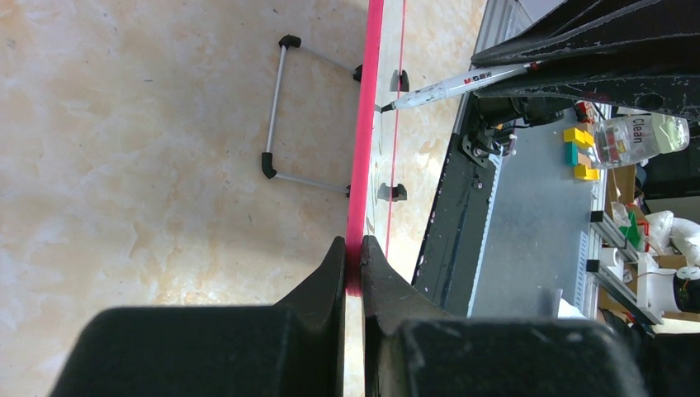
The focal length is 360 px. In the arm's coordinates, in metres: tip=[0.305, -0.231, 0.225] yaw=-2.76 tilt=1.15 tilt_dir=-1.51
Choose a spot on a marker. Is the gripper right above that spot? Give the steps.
Marker: pixel (480, 78)
Going straight down, the gripper lands at: (219, 254)
Gap right in the picture ≈ 0.066 m
Gap up in the picture ≈ 0.089 m
Picture right, in the arm's axes = (cos(yaw), sin(yaw)) = (cos(-2.76), sin(-2.76)) = (-0.928, -0.372)
Picture up, in the arm's axes = (-sin(yaw), cos(yaw)) = (0.372, -0.928)
Move = gap right × picture right + gap up × picture up = 0.066 × (-0.928, -0.372) + 0.089 × (0.372, -0.928) = (-0.028, -0.107) m
Target = tip + move = (0.305, -0.231) + (-0.028, -0.107) = (0.277, -0.338) m
Distance to move = √((-0.028)² + (-0.107)²) = 0.111 m
Lined up (within 0.02 m)? 0.111 ≥ 0.02, so no
